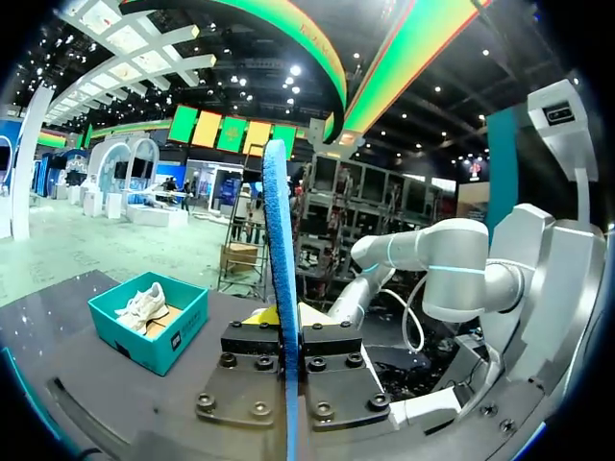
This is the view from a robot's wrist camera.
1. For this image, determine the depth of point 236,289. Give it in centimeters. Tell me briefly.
The distance between the lens and point 236,289 is 265.9 cm.
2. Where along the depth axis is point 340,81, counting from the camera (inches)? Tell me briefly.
The distance between the lens and point 340,81 is 156.5 in.
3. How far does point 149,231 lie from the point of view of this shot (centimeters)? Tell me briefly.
Point 149,231 is at a depth of 416.6 cm.
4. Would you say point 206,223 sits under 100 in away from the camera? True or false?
False
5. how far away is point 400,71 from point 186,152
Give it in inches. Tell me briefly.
A string stretched from point 186,152 to point 400,71 would measure 279.1 in.
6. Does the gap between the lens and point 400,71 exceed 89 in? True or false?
True
